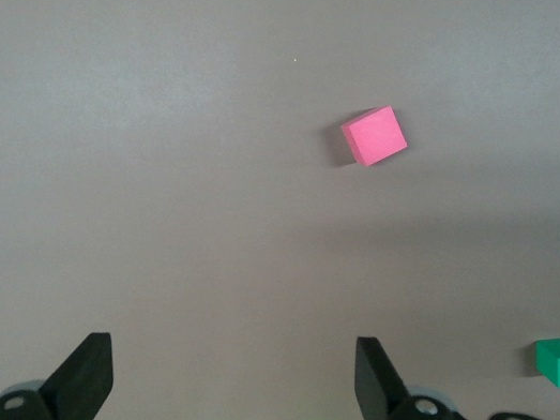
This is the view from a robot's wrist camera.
(1) Tell me which of the point at (x=361, y=123) and the point at (x=77, y=294) sits nearer to the lens. Answer in a sentence.
Solution: Measured from the camera, the closer of the point at (x=361, y=123) and the point at (x=77, y=294) is the point at (x=361, y=123).
(2) How much distance separates the camera from the point at (x=363, y=50)? Answer in a sentence.
Solution: In this image, the depth of the point at (x=363, y=50) is roughly 22.8 inches.
(3) Find the depth of the point at (x=284, y=209). Answer in a sentence.
Solution: In camera coordinates, the point at (x=284, y=209) has a depth of 24.5 inches.
(4) What is the distance between the camera and the point at (x=105, y=12)? Answer in a sentence.
Solution: The point at (x=105, y=12) has a depth from the camera of 22.0 inches.
